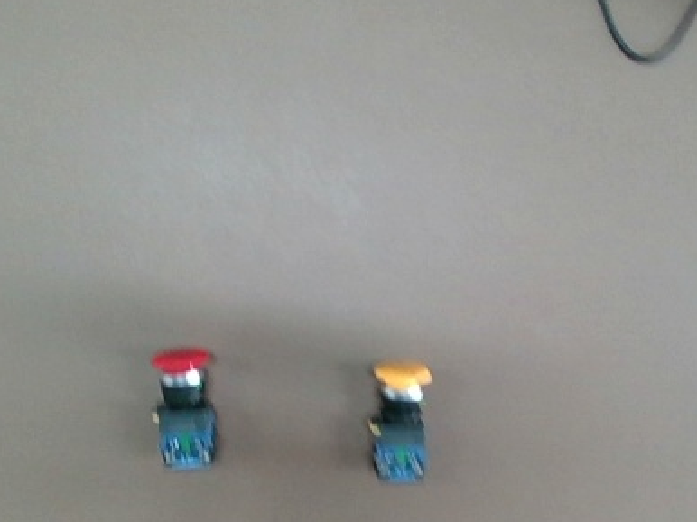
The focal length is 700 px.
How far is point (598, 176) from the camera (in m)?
0.50
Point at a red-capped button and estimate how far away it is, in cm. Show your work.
Pixel: (176, 362)
Opposite edges: (152, 363), (208, 359)
Apparent size = √((208 − 152)² + (363 − 359)²) = 56 px
Actual size ≈ 3.7 cm
Distance = focal length × actual size ÷ apparent size = 700 × 3.7 ÷ 56 = 46.2 cm
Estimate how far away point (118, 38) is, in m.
0.46
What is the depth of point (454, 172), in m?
0.49
